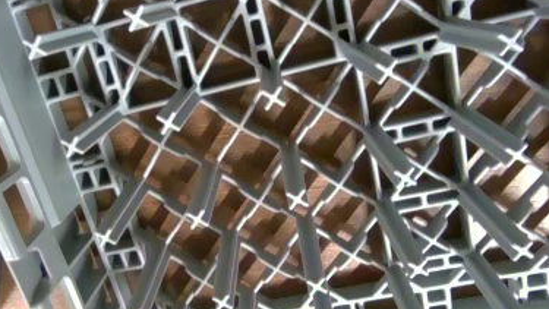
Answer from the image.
ok so point column 135, row 245 and point column 22, row 169, which one is further away from the camera in this shot
Reply in plain English. Looks like point column 135, row 245.
200 mm — is point column 148, row 172 closer than that to the camera? No.
Say the depth of point column 100, row 145. Roughly is fine. Reply in plain English. Around 312 mm.
In this picture, how far from the camera is point column 174, row 95? Roughly is fine. Reply in plain English. Depth: 290 mm.
Work out how far point column 278, row 95 is from the camera's viewpoint. Roughly is fine. Reply in plain English. Depth: 281 mm.
Estimate the distance between the camera and point column 283, row 60. Roughly is fine. Reply in plain English. The camera is 298 mm from point column 283, row 60.
